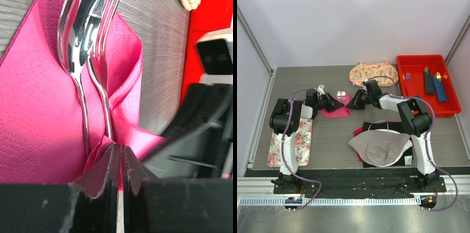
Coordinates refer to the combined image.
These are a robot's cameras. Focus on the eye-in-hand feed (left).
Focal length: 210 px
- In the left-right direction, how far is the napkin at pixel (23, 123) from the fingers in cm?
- left by 4.1 centimeters
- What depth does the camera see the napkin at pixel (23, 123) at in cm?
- 9.1 centimeters
